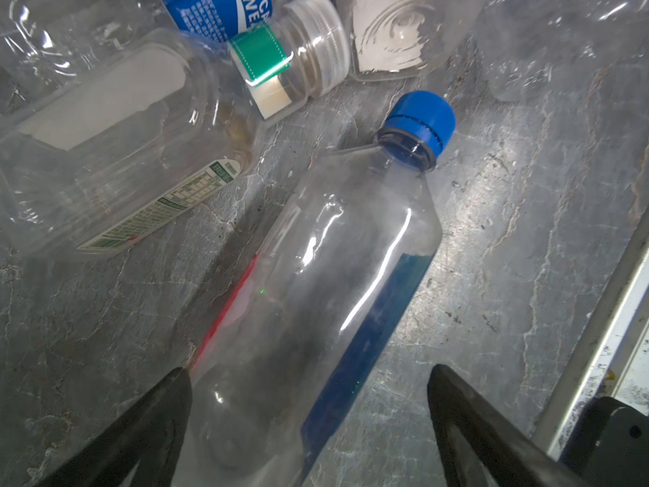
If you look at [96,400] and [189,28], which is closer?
[189,28]

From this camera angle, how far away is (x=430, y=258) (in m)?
0.164

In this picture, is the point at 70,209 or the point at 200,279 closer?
the point at 70,209

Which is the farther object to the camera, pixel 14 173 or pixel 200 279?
pixel 200 279

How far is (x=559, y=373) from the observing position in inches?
6.54

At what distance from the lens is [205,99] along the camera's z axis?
0.106 meters

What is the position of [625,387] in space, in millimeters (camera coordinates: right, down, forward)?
(171, 76, 168)

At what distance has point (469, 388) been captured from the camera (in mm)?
84

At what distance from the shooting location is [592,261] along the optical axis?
169 millimetres

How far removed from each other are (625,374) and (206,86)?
0.262 meters

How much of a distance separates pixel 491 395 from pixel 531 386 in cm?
2.3

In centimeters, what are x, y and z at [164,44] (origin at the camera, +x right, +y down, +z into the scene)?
(-7.0, -8.2, 11.2)

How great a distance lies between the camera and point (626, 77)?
17.3 centimetres

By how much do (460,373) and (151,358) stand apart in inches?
7.03

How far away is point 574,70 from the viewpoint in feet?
0.565

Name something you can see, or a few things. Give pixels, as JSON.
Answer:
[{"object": "blue-capped clear bottle", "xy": [342, 274]}]

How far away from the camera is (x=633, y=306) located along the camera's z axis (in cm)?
16.9

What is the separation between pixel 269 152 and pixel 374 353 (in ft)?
0.415
